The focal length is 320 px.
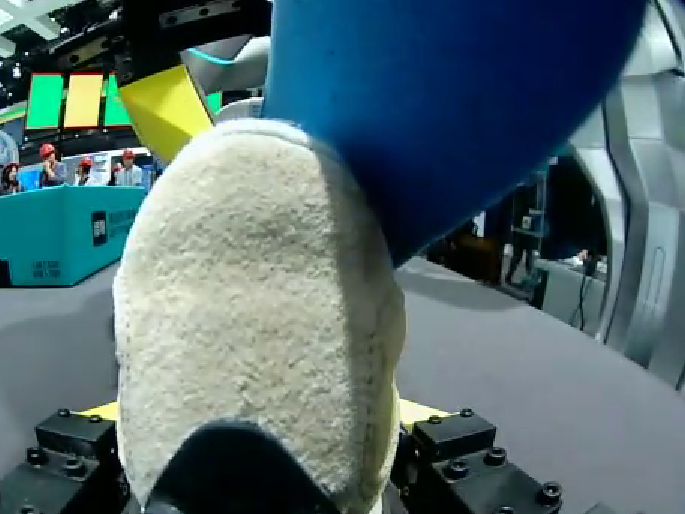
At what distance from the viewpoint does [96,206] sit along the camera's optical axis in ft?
1.242

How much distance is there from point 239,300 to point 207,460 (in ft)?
0.092

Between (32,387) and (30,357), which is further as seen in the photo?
(30,357)

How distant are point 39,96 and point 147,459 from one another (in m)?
6.151

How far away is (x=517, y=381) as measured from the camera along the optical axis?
19.8 centimetres

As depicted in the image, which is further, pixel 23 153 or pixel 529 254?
pixel 23 153

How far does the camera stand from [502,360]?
231mm

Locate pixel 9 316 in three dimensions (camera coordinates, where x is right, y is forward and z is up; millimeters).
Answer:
(-347, 191, -57)

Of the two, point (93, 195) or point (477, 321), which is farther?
point (93, 195)

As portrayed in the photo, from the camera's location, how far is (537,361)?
0.228m

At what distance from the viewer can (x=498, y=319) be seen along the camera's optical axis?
0.327m

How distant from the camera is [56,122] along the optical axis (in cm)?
312.6

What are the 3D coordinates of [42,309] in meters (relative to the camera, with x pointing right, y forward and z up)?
(-0.322, 0.227, -0.052)

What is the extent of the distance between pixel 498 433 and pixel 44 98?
6164mm

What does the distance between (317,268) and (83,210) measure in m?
0.462

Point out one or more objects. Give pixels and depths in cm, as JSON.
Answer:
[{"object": "insole", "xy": [257, 285], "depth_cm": 5.0}]

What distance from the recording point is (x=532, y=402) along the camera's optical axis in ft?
0.558

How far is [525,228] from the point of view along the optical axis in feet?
6.857
